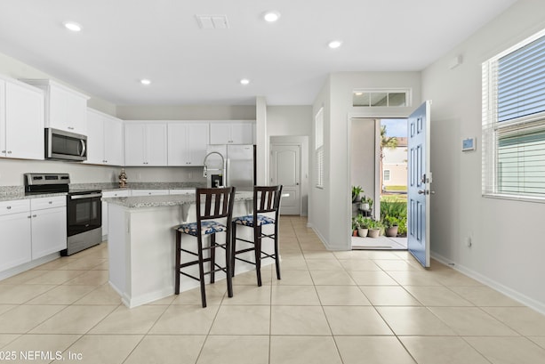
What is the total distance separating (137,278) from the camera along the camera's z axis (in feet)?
8.19

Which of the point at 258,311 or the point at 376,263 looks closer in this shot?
the point at 258,311

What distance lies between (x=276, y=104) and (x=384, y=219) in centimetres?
331

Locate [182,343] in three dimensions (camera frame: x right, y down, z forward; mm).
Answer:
(-594, 1069, 1939)

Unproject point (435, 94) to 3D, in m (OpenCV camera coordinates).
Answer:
(2.20, -1.18, 4.04)

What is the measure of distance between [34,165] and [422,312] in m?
5.03

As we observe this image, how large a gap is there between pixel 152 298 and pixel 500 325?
2.78 metres

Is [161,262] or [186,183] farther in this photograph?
[186,183]

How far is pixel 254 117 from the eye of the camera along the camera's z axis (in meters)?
6.36

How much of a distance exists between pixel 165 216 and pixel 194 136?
369 cm

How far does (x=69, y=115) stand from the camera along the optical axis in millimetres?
4293

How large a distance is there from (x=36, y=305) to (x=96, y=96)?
4321 mm

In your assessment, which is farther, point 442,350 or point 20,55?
point 20,55

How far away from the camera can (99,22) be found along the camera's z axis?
9.73ft

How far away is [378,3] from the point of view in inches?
107

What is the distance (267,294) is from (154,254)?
109 cm

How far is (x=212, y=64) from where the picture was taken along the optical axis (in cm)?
412

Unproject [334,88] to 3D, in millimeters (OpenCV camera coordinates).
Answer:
(929, -1398, 4440)

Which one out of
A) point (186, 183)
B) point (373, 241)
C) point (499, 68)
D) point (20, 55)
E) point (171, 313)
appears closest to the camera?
point (171, 313)

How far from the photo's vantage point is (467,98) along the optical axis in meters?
3.39

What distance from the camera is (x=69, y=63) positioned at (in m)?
4.00

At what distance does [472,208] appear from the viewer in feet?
10.8

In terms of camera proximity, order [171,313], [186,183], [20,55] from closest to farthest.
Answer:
[171,313]
[20,55]
[186,183]
